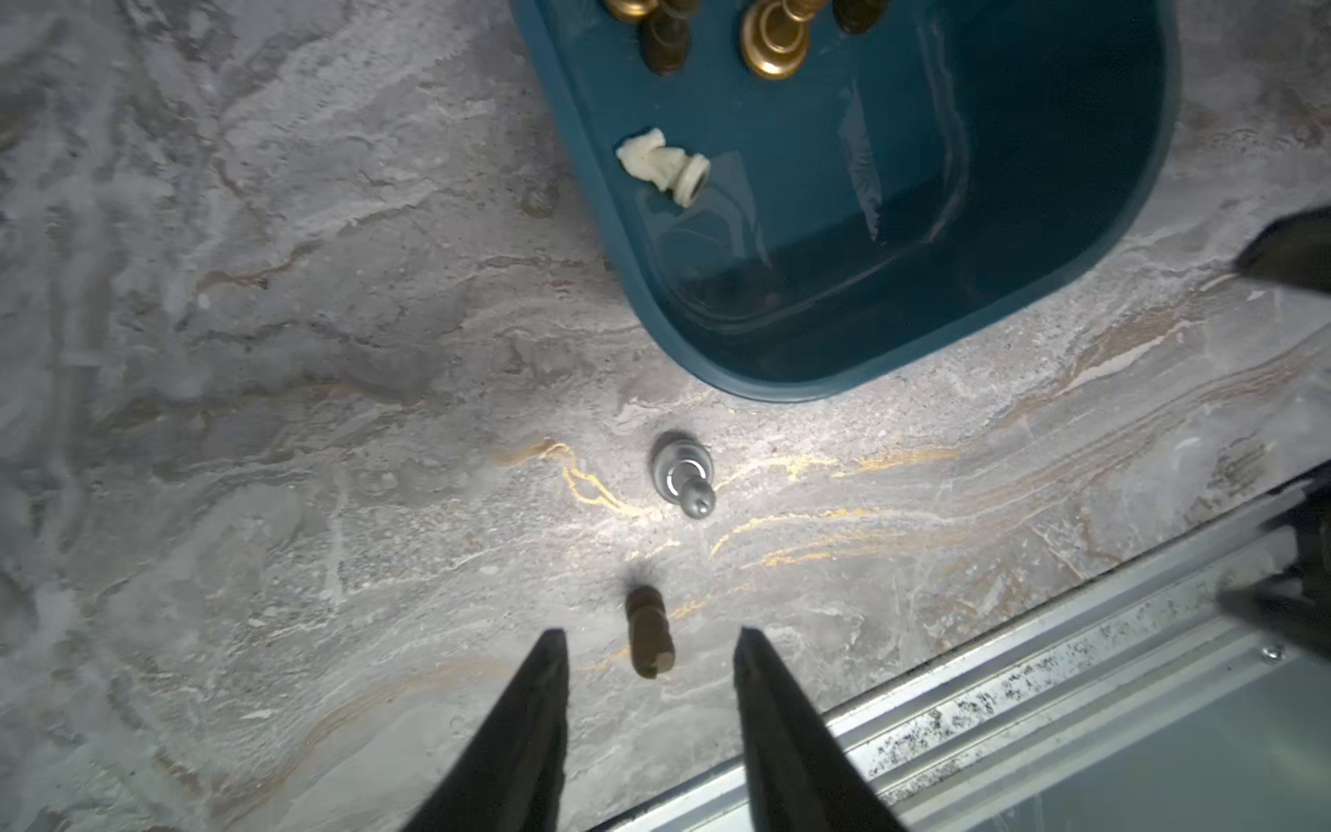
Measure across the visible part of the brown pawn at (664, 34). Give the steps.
Real size ≈ 1.7 cm
Edge pixels: (641, 29), (690, 40)
Size in the image = √((690 - 641)² + (40 - 29)²) = 50 px
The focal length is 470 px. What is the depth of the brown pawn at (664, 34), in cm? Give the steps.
Depth = focal length × real size / size in the image = 470 × 1.7 / 50 = 16.0 cm
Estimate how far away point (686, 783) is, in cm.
21.8
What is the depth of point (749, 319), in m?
0.184
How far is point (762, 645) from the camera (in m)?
0.086
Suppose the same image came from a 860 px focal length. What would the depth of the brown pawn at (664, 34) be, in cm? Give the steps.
Depth = focal length × real size / size in the image = 860 × 1.7 / 50 = 29.2 cm
